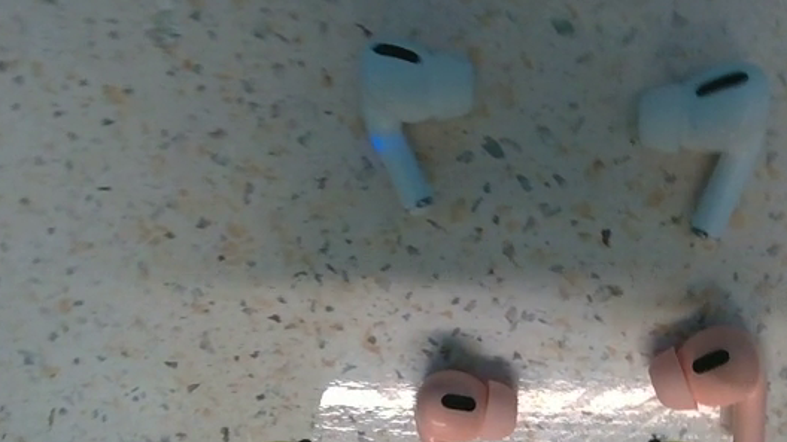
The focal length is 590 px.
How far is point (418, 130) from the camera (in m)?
0.119
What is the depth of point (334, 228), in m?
0.127
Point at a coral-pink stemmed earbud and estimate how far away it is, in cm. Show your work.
Pixel: (713, 369)
Edge pixels: (655, 388), (765, 394)
Size in pixels = √((765 − 655)² + (394 − 388)²) = 110 px
Actual size ≈ 2.1 cm
Distance from the camera = focal length × actual size / size in pixels = 590 × 2.1 / 110 = 11.3 cm
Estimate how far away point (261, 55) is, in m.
0.119
